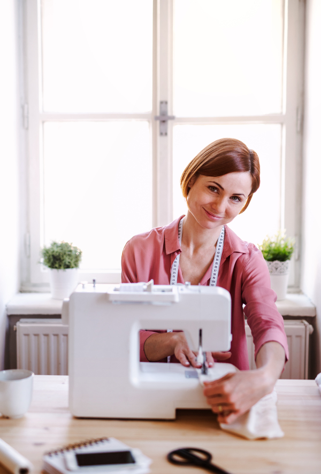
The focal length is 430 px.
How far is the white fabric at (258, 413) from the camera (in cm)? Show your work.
Opposite edges: (219, 425), (279, 425)
Real span across the view ≈ 14.1 cm
Span in pixels = 279 − 219 = 60 px
Distance from the camera = focal length × real span / span in pixels = 430 × 14.1 / 60 = 101.0 cm
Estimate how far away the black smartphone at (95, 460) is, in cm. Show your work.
Opposite edges: (65, 462), (133, 455)
Real span across the view ≈ 13.7 cm
Span in pixels = √((133 − 65)² + (462 − 455)²) = 68 px
Distance from the camera = focal length × real span / span in pixels = 430 × 13.7 / 68 = 86.6 cm
